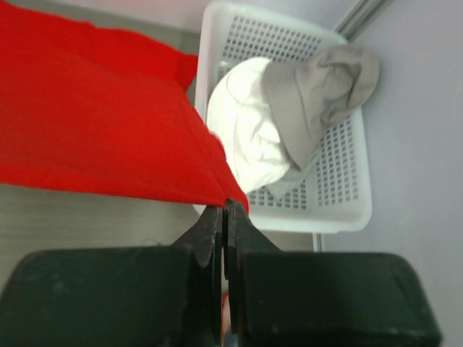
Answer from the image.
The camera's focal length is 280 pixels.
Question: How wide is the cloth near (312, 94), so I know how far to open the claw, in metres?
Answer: 0.175 m

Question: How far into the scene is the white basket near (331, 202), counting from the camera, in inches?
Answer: 18.2 in

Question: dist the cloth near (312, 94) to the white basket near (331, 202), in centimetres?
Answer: 17.7 cm

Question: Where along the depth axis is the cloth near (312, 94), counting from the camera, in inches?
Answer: 16.6 in

